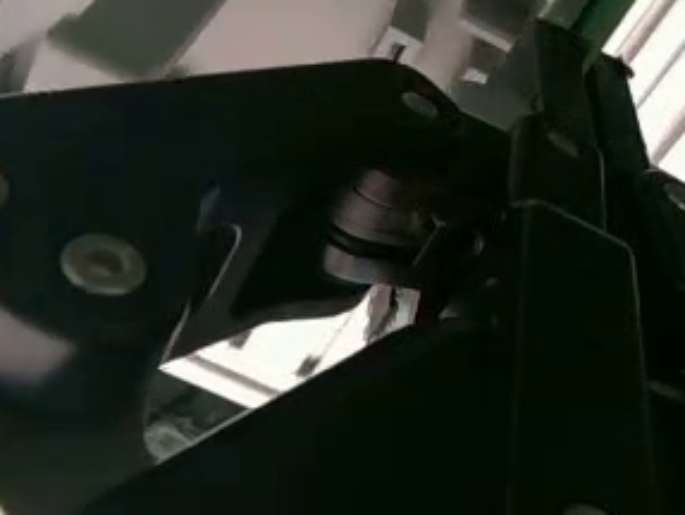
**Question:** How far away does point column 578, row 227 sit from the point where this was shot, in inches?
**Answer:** 3.9 in

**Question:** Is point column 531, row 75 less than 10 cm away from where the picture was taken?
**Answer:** no

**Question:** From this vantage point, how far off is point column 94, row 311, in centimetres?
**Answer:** 7.6 cm

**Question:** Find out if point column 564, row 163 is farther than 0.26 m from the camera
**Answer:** no

